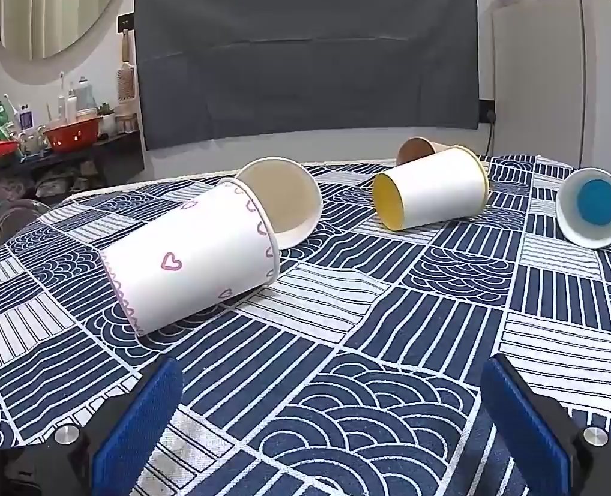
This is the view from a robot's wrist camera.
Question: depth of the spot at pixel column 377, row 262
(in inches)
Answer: About 10.6 inches

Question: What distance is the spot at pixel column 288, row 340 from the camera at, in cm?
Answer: About 19.0 centimetres

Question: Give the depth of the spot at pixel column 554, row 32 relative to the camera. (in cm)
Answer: About 75.8 centimetres

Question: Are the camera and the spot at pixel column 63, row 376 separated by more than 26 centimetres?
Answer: No

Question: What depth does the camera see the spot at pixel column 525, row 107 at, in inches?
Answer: About 39.3 inches

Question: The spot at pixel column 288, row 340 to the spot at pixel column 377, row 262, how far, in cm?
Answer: About 10.7 centimetres

